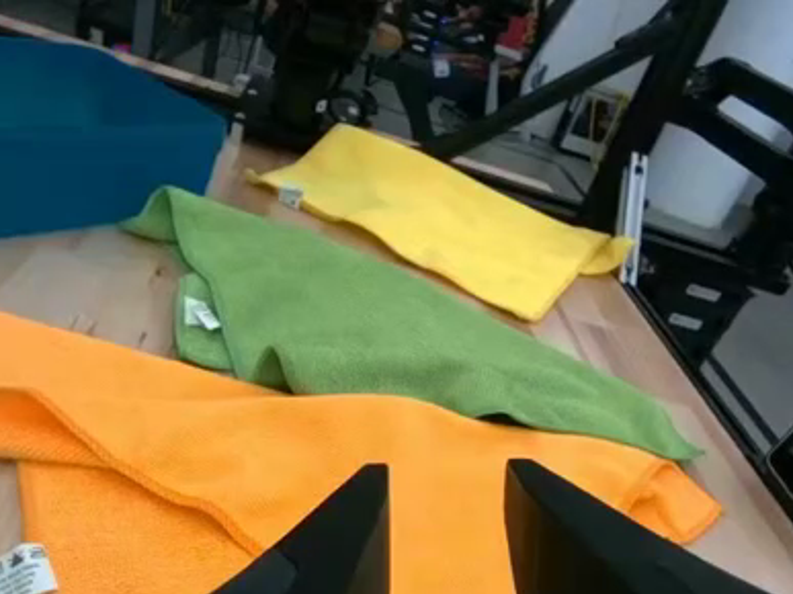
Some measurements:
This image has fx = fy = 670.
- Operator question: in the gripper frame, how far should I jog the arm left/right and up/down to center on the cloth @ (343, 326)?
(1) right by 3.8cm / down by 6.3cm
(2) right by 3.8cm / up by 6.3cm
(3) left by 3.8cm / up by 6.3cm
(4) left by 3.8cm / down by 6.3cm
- 4
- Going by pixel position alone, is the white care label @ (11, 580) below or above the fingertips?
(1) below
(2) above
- 1
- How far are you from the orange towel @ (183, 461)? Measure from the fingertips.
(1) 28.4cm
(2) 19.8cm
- 2
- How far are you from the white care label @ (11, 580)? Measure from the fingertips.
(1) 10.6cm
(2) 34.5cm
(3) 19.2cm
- 3
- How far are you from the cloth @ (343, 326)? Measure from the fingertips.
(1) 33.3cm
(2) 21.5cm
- 1
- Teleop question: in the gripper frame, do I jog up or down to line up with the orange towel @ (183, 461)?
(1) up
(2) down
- 2
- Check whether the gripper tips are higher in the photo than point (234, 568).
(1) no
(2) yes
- 2
